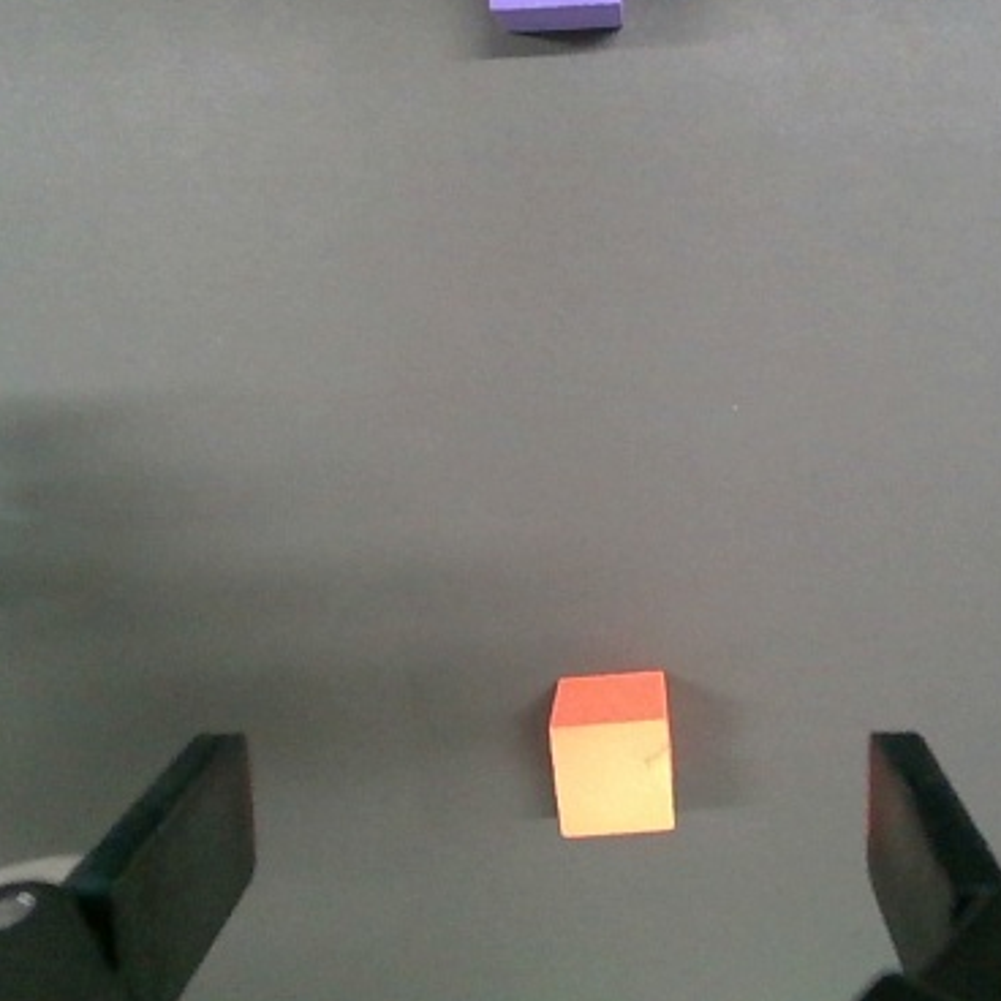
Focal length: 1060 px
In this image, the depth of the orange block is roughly 21.6 inches.
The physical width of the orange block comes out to 2.4 inches.
